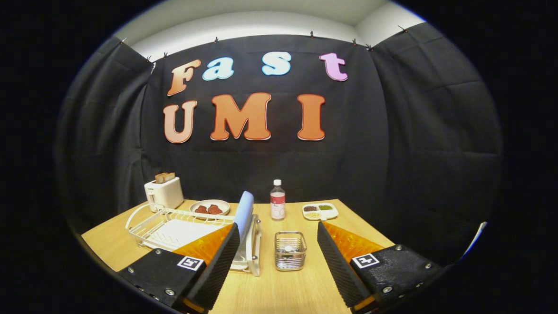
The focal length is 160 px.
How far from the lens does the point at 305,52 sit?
0.80 m

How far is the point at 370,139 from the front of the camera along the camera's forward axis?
31.44 inches

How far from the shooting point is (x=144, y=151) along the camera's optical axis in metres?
0.83

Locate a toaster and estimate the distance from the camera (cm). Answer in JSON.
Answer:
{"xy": [164, 192], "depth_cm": 54.6}

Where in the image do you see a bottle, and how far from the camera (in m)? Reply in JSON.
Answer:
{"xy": [277, 200], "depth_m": 0.565}

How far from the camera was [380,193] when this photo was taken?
79.9 cm

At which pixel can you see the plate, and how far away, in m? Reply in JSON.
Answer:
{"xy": [245, 210], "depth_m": 0.308}

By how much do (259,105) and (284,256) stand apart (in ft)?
2.67

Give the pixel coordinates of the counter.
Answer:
[276, 297]

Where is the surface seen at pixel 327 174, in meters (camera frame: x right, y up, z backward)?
(0.279, -0.113, -0.856)

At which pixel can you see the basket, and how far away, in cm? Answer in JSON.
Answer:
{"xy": [290, 250], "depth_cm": 29.6}

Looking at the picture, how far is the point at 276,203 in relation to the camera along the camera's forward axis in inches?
22.28

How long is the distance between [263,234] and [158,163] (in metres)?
0.94

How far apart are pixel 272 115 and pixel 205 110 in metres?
0.42

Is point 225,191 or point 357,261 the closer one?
point 357,261

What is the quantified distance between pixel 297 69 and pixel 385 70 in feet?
2.04

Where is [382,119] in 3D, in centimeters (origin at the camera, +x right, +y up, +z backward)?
(62.7, 26.8, -76.9)

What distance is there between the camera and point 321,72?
0.81 meters

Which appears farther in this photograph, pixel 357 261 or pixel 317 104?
pixel 317 104

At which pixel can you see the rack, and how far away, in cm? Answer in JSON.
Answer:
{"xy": [158, 223], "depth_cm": 43.2}

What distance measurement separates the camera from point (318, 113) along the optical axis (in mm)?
829

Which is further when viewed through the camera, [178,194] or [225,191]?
[225,191]

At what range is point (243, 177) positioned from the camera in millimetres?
865
